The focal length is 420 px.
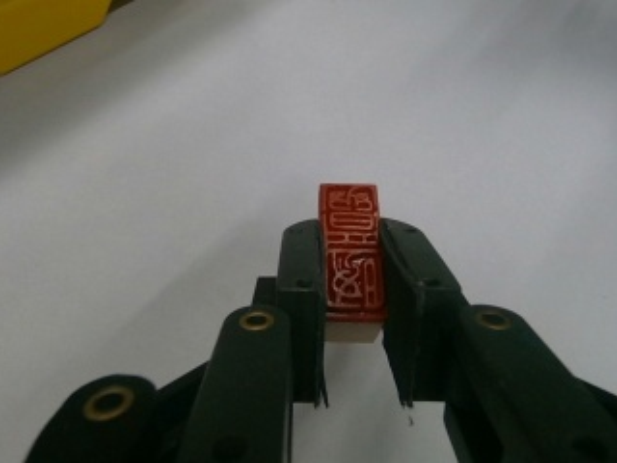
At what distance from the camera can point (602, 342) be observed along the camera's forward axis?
0.441ft

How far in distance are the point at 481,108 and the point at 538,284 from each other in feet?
0.28

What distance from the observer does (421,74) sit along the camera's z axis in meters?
0.19

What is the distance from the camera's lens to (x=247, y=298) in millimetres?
130

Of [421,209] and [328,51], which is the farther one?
[328,51]

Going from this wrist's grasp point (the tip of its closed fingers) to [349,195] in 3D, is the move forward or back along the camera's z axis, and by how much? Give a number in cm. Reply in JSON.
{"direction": "back", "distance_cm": 1.8}

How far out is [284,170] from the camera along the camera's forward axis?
15.7cm

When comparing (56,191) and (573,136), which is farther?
(573,136)

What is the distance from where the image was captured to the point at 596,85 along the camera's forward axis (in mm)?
201

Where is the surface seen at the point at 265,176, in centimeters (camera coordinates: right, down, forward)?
(-1.6, -2.0, 15.5)

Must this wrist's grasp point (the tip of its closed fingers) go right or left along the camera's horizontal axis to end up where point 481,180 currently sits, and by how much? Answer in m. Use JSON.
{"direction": "right", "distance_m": 0.059}

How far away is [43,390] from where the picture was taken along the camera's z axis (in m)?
0.11

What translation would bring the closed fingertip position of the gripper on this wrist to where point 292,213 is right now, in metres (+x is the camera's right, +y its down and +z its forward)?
(-0.015, -0.014, 0.034)

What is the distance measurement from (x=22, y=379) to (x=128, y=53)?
0.14 m

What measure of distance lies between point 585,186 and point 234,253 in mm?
141

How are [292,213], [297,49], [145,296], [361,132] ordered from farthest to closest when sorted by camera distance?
1. [297,49]
2. [361,132]
3. [292,213]
4. [145,296]

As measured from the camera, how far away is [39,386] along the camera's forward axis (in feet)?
0.37

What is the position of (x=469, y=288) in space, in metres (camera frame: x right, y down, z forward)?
(0.054, 0.019, 0.140)

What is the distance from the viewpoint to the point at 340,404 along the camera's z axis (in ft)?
0.39

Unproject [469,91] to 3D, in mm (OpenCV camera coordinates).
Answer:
(73, -64, 190)

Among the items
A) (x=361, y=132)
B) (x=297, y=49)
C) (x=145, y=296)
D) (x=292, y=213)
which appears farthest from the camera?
(x=297, y=49)

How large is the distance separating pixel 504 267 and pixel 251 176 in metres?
0.10

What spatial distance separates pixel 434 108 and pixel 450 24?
0.217ft

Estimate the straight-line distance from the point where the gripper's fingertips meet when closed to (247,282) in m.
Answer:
0.04

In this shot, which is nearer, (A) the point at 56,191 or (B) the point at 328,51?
(A) the point at 56,191

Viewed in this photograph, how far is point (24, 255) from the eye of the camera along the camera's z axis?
130mm
